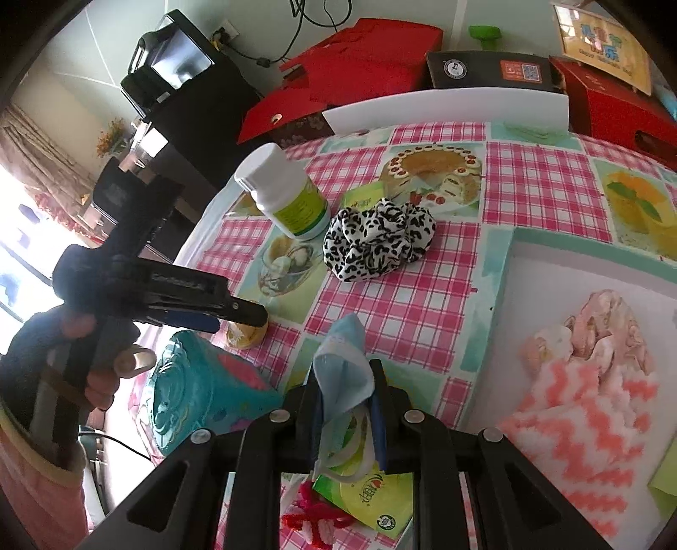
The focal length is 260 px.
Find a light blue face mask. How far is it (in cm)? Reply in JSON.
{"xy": [342, 369], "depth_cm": 9.5}
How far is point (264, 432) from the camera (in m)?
0.066
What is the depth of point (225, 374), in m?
0.148
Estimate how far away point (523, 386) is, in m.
0.118
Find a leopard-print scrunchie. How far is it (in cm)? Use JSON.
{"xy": [370, 243], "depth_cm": 17.7}
